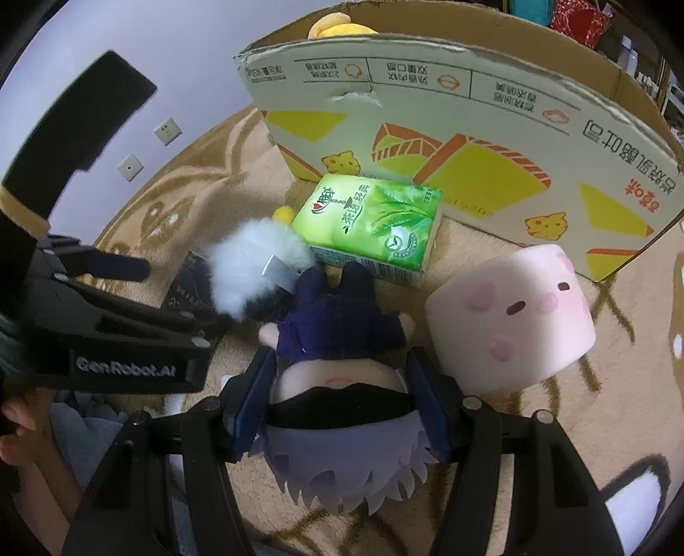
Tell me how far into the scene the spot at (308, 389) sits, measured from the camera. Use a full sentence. From the lens, the spot at (308, 389) is about 9.3 centimeters away.
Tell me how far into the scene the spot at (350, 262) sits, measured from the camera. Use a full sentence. From the lens, the spot at (350, 262) is about 13.1 centimeters away.
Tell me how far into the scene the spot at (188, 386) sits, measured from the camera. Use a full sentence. From the lens, the spot at (188, 386) is about 8.2 centimeters away.
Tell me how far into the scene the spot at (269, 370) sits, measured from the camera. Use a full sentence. From the lens, the spot at (269, 370) is about 10.2 centimeters away.
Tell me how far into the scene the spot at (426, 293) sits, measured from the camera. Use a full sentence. From the lens, the spot at (426, 293) is about 14.0 centimeters away.
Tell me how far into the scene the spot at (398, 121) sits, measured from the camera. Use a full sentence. From the lens, the spot at (398, 121) is about 10.1 centimeters away.
